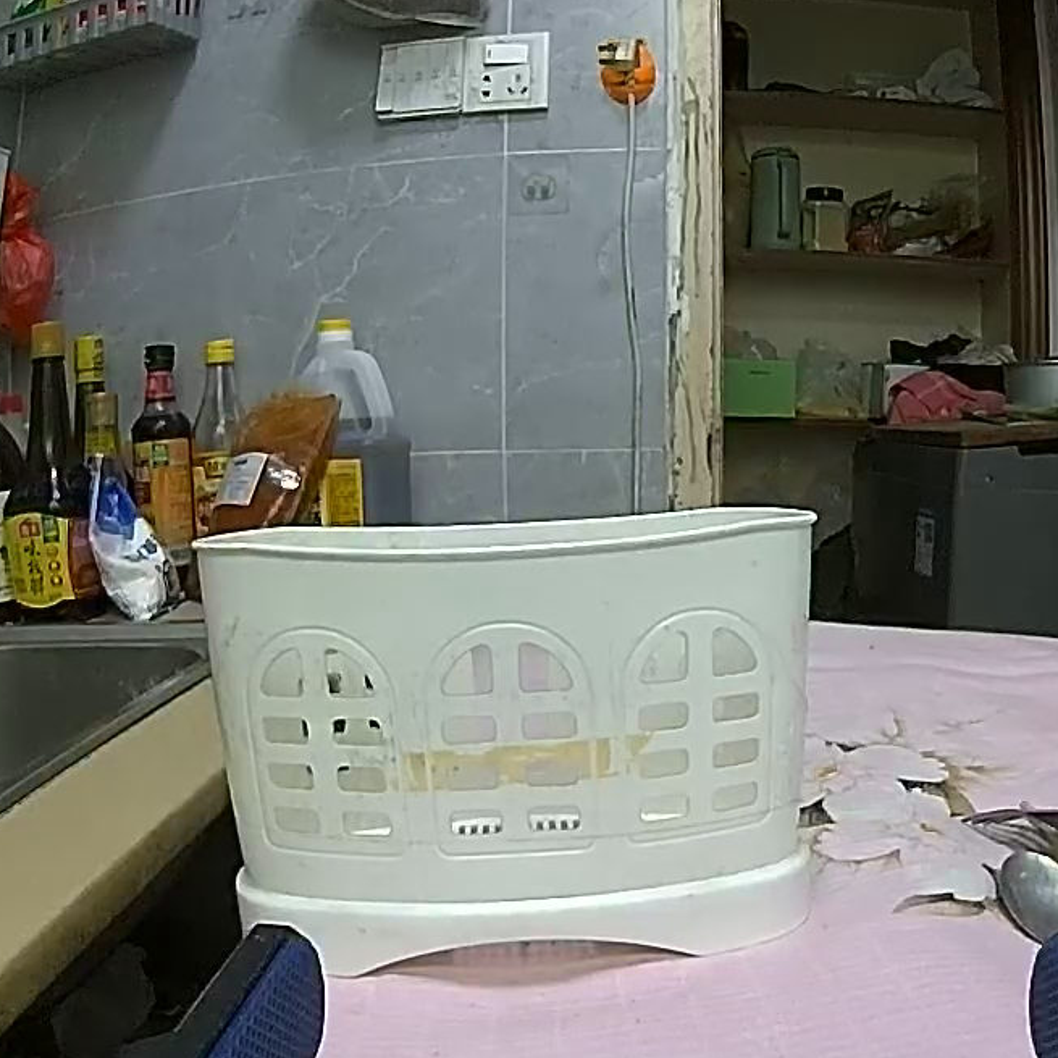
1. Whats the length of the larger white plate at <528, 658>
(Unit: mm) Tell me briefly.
There isn't a larger white plate in this view.
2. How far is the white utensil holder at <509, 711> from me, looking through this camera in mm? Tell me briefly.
The white utensil holder at <509, 711> sits 270 mm from the camera.
